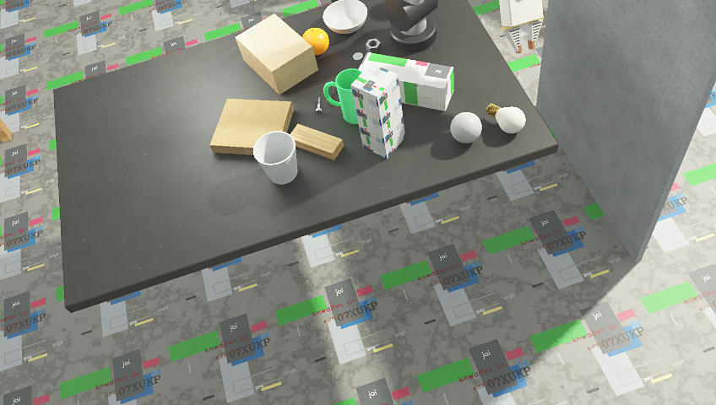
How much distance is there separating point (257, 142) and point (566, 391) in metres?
1.09

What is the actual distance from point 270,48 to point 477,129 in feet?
1.77

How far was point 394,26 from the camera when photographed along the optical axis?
5.415 ft

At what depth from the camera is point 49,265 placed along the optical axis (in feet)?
7.68

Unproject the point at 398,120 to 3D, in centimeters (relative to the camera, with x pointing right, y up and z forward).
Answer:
(8.7, 17.5, 146.7)

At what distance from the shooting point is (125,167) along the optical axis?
1593 millimetres

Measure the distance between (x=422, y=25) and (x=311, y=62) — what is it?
0.28m

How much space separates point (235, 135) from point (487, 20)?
1514 millimetres

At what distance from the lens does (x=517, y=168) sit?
2309mm

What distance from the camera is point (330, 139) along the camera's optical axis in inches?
60.03

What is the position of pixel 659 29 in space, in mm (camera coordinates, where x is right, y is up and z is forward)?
(674, 387, 1543)

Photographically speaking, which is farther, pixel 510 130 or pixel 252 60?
pixel 252 60

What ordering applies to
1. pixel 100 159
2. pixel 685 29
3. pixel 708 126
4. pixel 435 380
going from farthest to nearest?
1. pixel 708 126
2. pixel 435 380
3. pixel 100 159
4. pixel 685 29

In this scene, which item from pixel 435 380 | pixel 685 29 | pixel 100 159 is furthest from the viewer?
pixel 435 380

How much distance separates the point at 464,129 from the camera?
1450mm

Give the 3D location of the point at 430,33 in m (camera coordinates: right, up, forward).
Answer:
(0.174, 0.407, 1.657)

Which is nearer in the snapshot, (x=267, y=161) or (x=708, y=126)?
(x=267, y=161)

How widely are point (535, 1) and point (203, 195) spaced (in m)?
0.81

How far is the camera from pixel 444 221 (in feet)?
7.32

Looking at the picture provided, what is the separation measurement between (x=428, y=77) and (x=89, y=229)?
2.679ft

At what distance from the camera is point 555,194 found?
223.2cm

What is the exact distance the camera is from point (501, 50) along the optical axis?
262.5cm

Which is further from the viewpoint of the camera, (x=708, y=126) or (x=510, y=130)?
(x=708, y=126)
